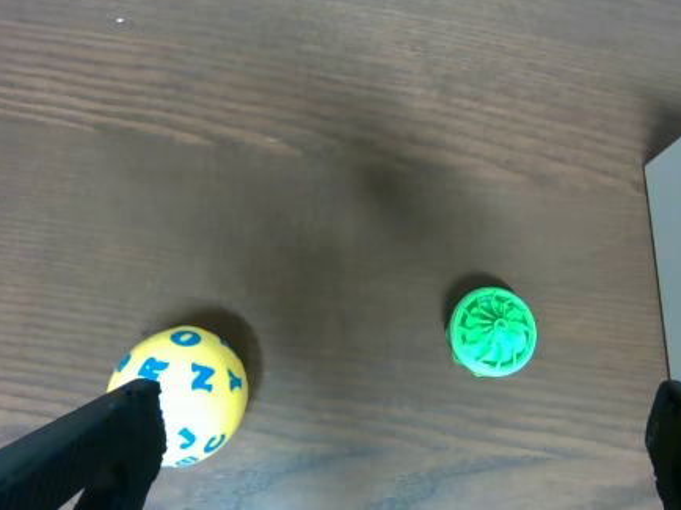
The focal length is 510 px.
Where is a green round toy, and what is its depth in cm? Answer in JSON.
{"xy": [491, 327], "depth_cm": 29.7}
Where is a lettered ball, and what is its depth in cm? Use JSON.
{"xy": [184, 358], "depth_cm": 24.0}
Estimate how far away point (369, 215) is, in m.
0.343
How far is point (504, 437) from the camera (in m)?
0.305
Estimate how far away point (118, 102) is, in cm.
34.7
